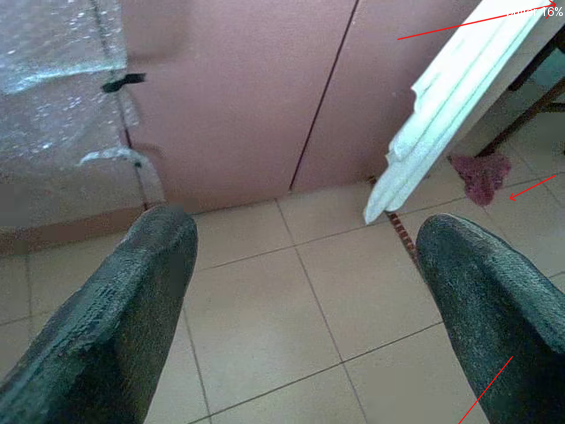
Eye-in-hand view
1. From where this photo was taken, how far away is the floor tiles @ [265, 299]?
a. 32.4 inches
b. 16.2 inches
a. 32.4 inches
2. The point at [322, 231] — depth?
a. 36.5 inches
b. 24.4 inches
a. 36.5 inches
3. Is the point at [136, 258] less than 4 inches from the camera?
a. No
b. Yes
b. Yes
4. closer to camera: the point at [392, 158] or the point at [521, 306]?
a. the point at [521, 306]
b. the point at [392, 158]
a. the point at [521, 306]
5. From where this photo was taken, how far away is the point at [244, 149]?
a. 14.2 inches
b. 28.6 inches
b. 28.6 inches
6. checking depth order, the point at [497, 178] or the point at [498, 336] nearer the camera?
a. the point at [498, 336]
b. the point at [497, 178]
a. the point at [498, 336]
